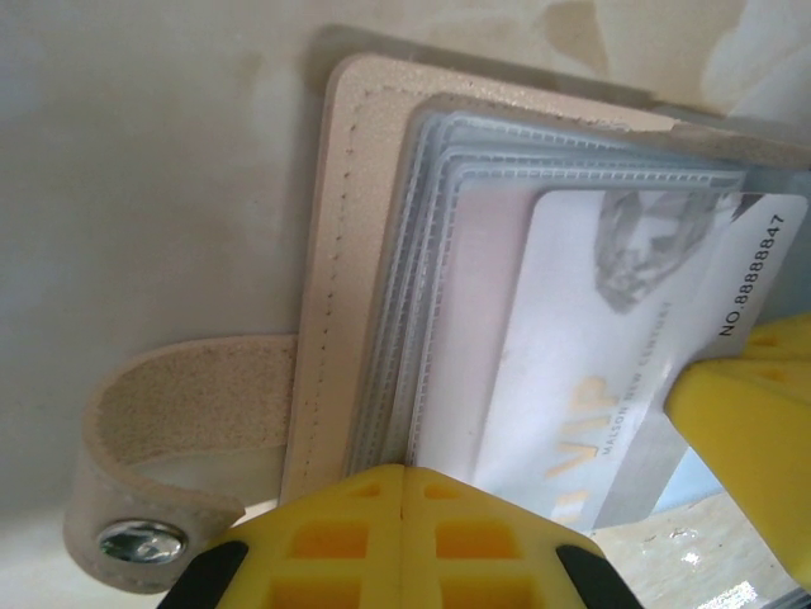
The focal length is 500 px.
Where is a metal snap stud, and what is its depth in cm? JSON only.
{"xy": [142, 543], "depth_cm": 6.2}
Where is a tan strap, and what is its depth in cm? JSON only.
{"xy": [178, 400], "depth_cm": 7.5}
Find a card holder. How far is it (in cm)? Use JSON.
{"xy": [345, 241], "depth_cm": 7.1}
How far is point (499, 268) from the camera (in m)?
0.077
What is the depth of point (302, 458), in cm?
8.6
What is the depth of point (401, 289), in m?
0.074
